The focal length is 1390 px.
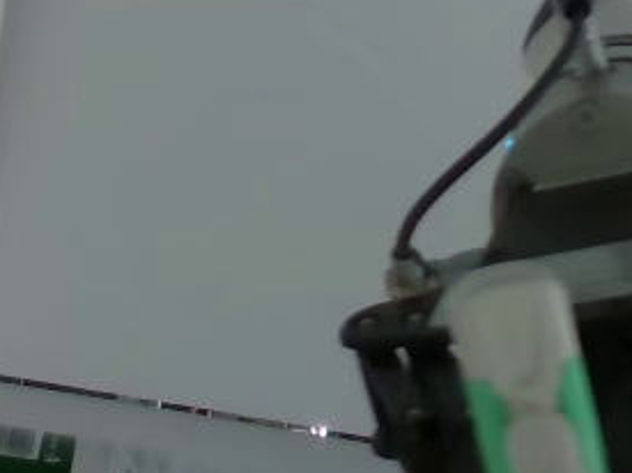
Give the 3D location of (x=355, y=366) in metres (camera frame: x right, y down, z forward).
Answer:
(0.026, 0.085, 0.915)

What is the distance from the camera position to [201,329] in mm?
901

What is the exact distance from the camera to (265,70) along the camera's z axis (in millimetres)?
832

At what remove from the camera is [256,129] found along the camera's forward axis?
84.7cm

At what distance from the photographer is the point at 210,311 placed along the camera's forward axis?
0.896 metres

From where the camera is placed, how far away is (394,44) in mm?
828

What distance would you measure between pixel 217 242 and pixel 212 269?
0.019 metres

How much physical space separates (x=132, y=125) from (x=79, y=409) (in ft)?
0.635

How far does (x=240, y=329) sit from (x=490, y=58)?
23.8 centimetres

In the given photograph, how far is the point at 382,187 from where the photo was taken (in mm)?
865

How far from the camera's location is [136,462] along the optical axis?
42.0 centimetres

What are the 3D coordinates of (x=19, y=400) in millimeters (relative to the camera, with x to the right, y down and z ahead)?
(-190, 105, 899)

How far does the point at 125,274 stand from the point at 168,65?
142 millimetres

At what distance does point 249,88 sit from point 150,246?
0.122 meters

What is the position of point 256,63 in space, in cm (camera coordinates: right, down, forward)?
(-3.6, -10.4, 83.0)

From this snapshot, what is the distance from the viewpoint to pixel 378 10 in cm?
81.9

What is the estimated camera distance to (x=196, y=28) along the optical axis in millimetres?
821
